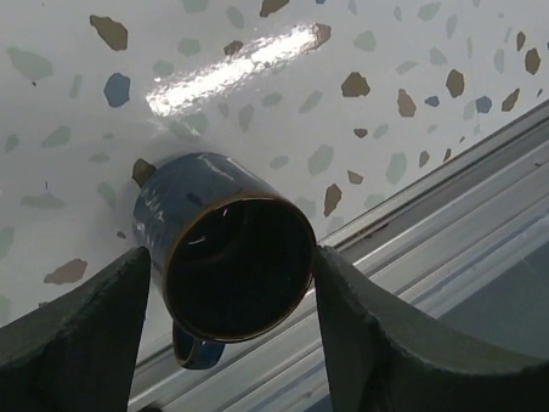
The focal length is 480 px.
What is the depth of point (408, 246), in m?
0.325
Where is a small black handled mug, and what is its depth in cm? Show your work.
Position in the image: (233, 265)
Edge pixels: (199, 153), (258, 336)
Apparent size = sqrt((258 - 199)^2 + (336 - 153)^2) = 192 px
Real size: about 9.0 cm
Distance from the camera = focal length * real size / apparent size = 480 * 9.0 / 192 = 22.5 cm
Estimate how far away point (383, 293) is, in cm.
10.1
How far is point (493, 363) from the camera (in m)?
0.061
